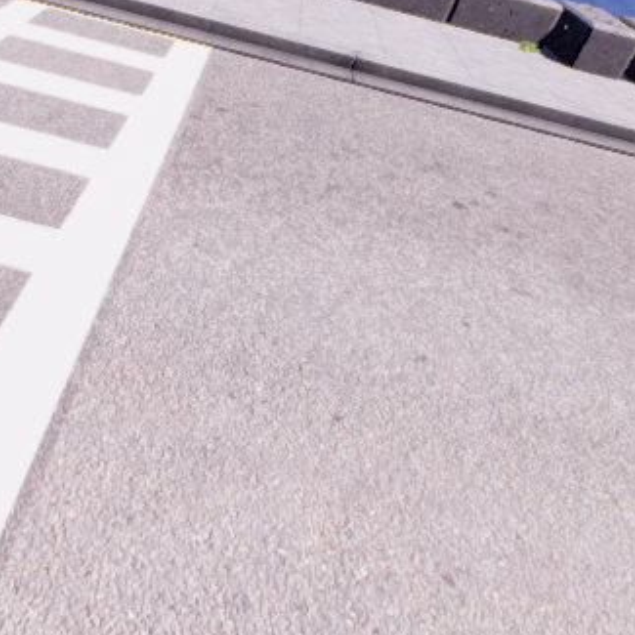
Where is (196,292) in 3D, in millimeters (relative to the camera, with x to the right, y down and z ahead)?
(-890, -192, 4427)

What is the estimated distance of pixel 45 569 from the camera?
273 centimetres

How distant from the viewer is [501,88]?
9.69 metres

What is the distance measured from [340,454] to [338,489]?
0.24 m

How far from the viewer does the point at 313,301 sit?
189 inches

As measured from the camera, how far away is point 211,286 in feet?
14.9

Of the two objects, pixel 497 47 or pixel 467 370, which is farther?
pixel 497 47

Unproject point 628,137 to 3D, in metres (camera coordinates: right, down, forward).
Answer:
(4.51, -2.75, 10.03)

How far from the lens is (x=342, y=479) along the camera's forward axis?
3684 millimetres

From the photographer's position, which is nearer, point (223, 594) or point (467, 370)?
point (223, 594)

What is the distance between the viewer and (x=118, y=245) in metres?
4.52

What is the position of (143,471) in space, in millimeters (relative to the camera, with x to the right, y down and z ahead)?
(-920, 789, 3252)

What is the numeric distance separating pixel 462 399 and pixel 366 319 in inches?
33.5

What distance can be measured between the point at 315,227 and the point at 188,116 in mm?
2185

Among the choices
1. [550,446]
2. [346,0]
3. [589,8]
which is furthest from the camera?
[589,8]

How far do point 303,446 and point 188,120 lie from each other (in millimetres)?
4169

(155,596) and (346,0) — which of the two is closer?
(155,596)

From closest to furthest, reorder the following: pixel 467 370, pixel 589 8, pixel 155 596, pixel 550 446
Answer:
pixel 155 596, pixel 550 446, pixel 467 370, pixel 589 8

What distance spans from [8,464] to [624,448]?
390 centimetres

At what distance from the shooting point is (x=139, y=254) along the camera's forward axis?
14.8 feet

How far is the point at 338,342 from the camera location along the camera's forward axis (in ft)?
14.9

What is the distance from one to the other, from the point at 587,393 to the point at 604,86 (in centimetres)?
863

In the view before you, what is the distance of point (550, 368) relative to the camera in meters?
5.13
